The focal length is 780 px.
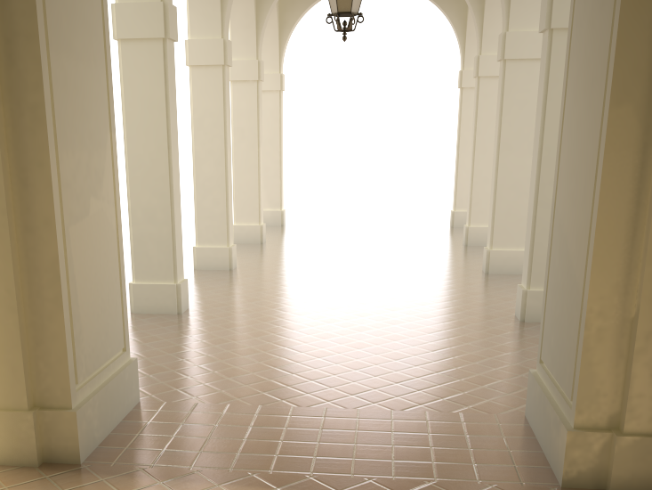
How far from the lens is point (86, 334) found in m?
5.93

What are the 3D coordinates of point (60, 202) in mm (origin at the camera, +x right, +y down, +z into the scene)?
(-1887, -300, 5552)

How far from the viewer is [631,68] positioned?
16.5 feet

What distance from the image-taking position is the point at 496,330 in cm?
1000

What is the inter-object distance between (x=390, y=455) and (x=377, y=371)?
2.29 metres

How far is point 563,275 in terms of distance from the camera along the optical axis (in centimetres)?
596

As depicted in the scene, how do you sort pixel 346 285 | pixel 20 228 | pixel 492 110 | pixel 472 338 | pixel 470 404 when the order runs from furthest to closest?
1. pixel 492 110
2. pixel 346 285
3. pixel 472 338
4. pixel 470 404
5. pixel 20 228

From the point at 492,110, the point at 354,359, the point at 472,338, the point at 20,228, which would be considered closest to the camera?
the point at 20,228

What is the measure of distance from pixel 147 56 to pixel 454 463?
6.98 metres

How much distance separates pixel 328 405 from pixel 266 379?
1.00m

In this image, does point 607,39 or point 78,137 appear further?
point 78,137

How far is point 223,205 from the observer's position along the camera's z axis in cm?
1447

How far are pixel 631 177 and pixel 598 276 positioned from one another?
2.08 feet

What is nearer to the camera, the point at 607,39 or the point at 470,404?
the point at 607,39

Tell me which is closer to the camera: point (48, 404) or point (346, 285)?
point (48, 404)

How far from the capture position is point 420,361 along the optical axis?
336 inches

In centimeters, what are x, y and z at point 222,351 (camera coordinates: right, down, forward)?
(-118, 121, 886)

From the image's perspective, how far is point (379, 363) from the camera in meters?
8.44

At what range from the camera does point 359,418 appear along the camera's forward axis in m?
6.69

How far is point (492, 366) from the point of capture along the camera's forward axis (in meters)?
8.35

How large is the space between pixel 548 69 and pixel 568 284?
5046 millimetres

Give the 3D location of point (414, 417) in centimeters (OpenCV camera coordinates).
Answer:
(78, 150, 673)

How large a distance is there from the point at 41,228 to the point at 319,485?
8.71 ft
